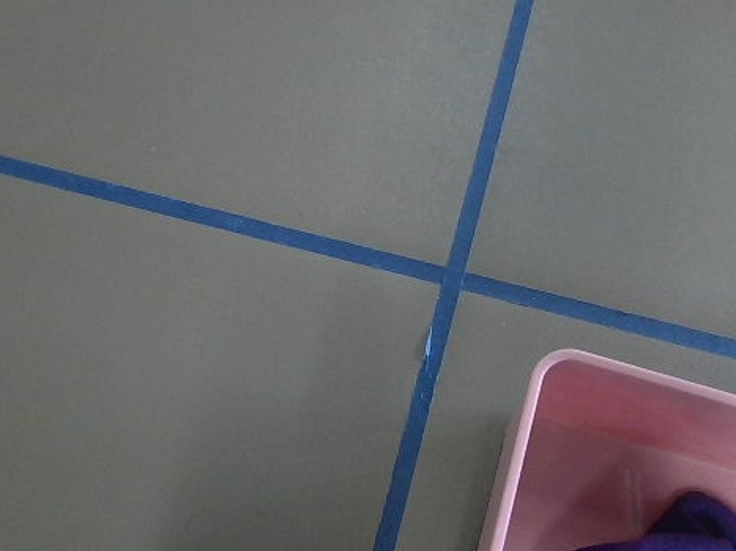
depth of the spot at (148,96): 16.6 inches
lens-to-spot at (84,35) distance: 17.1 inches
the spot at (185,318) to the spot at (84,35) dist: 7.3 inches
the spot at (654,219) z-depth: 15.3 inches
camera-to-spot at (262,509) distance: 13.7 inches
